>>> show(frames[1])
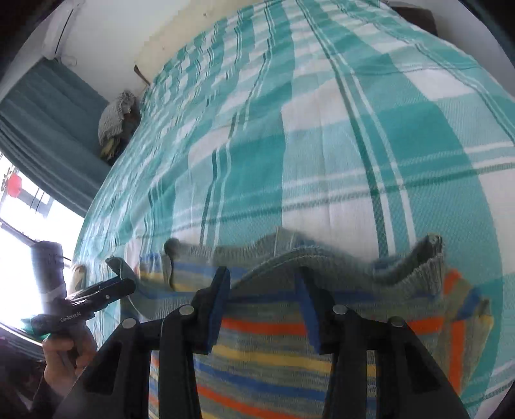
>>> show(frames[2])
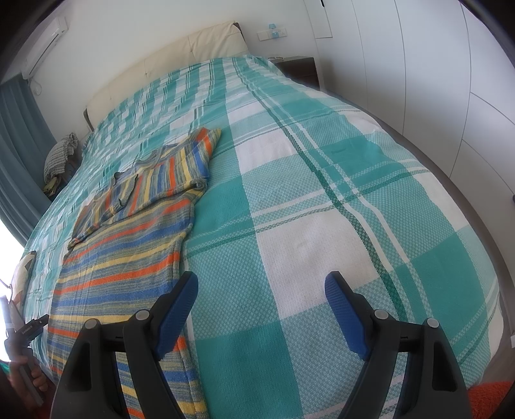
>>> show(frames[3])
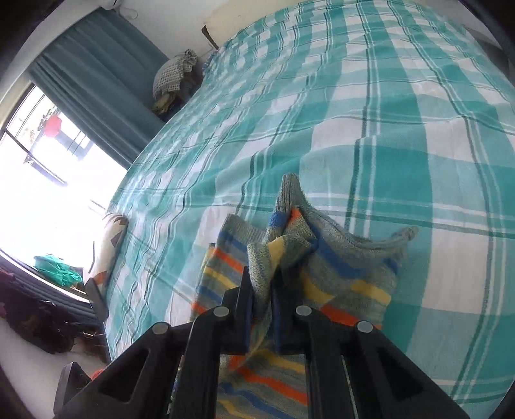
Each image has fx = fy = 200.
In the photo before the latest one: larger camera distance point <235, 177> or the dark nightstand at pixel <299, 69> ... the dark nightstand at pixel <299, 69>
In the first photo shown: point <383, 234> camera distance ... 10.8 cm
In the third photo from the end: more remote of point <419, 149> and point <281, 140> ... point <281, 140>
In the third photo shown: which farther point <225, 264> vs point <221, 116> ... point <221, 116>
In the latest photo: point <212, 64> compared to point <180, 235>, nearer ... point <180, 235>
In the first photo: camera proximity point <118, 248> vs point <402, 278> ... point <402, 278>
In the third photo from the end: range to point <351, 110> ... 15.8 cm
